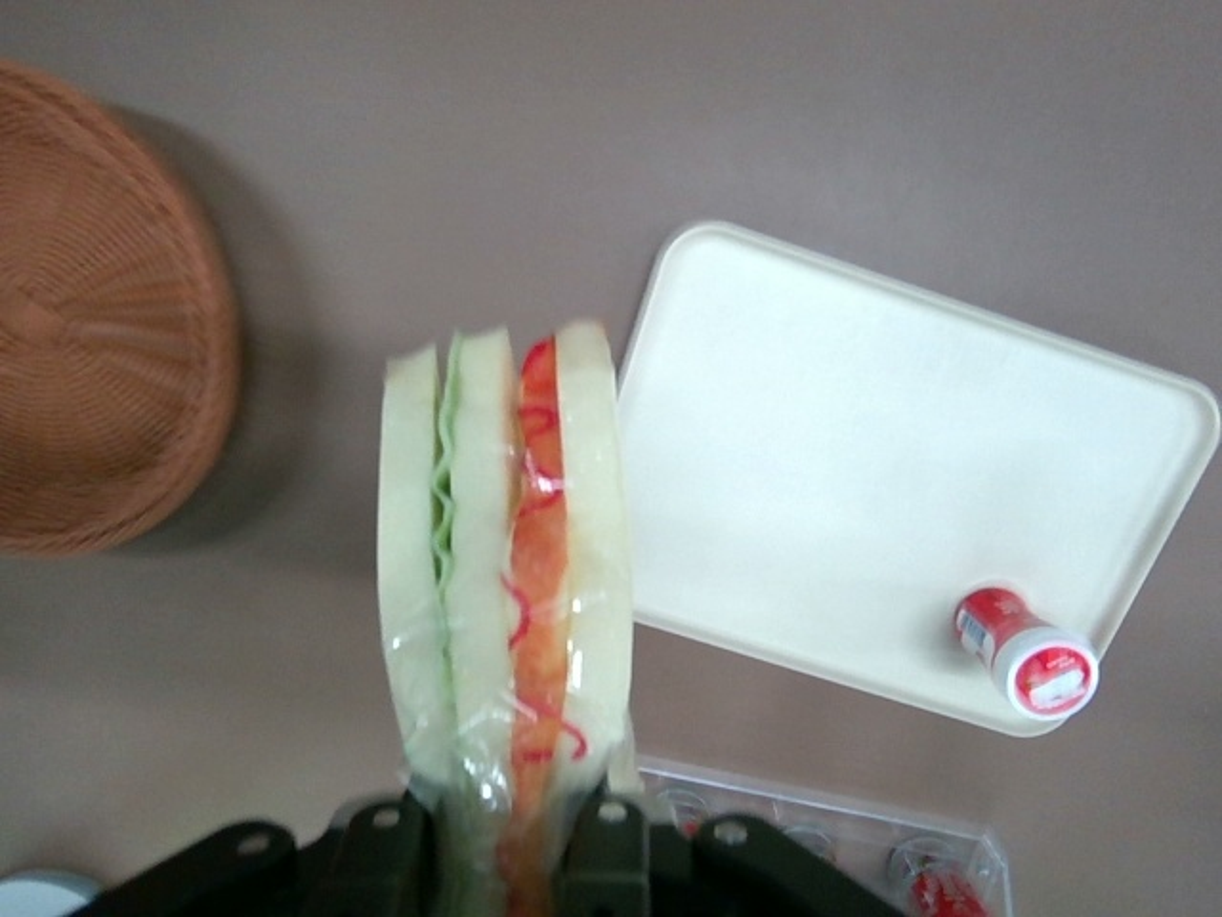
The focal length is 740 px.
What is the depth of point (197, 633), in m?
0.543
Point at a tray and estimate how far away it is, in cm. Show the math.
Location: (860, 459)
Edge pixels: (827, 679), (953, 302)
Size in the image = sqrt((953 - 827)**2 + (679 - 302)**2) = 397 px
Physical size ~ 27.1 cm
Distance from the camera = focal length * physical size / size in the image = 740 * 27.1 / 397 = 50.5 cm
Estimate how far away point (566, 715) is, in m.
0.122
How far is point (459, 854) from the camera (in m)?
0.118
